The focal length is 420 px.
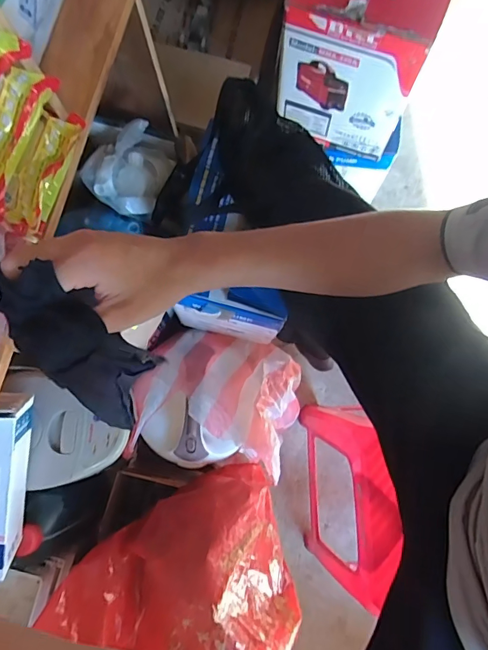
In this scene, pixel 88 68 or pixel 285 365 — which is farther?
pixel 285 365

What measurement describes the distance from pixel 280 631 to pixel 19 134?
0.824 meters

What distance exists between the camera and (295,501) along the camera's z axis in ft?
3.353

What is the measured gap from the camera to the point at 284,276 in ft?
1.215

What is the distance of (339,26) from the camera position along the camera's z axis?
0.617 m

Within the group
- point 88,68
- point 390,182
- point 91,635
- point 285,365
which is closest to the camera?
point 88,68

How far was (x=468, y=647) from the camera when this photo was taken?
415 mm

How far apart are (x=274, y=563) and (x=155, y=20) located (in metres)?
1.141

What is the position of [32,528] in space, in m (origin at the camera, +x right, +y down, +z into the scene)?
(-0.340, 0.327, 0.675)

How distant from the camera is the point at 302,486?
1.034 meters

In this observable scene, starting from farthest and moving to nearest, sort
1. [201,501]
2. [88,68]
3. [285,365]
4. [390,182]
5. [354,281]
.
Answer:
[390,182]
[285,365]
[201,501]
[88,68]
[354,281]

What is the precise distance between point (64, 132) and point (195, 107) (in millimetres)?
595

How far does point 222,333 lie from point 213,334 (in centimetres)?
2.0

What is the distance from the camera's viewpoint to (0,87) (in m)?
0.374

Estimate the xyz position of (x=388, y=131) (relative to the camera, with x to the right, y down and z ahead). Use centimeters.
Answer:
(26.6, -35.8, 77.6)

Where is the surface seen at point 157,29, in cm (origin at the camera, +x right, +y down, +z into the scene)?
(-18.3, -62.6, 88.8)

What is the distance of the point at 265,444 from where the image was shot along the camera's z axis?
30.53 inches

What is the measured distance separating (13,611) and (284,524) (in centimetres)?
57.3

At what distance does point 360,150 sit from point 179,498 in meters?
0.770

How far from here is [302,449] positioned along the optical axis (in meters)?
1.063

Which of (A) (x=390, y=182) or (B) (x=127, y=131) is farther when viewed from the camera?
(A) (x=390, y=182)

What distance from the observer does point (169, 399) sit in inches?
31.76
